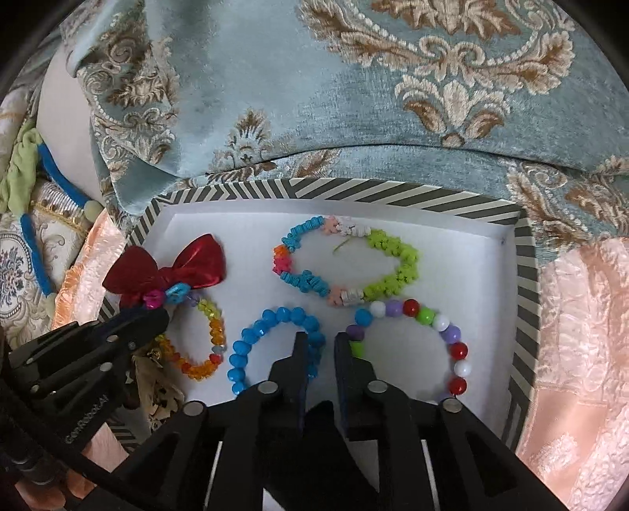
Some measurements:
Estimate the distance between the camera and the point at <161, 110>. No need to be exact.
About 7 inches.
Say the depth of the point at <444, 322>. No need to be exact.
About 5 inches.
Compared with the point at <487, 281>, is the point at <240, 327> closer to the camera? Answer yes or no.
No.
Say how far the point at <487, 281> is from the point at <161, 110>. No need to be exact.
About 14 inches.
What's the depth to the point at <422, 284>? No need to be exact.
About 5 inches.
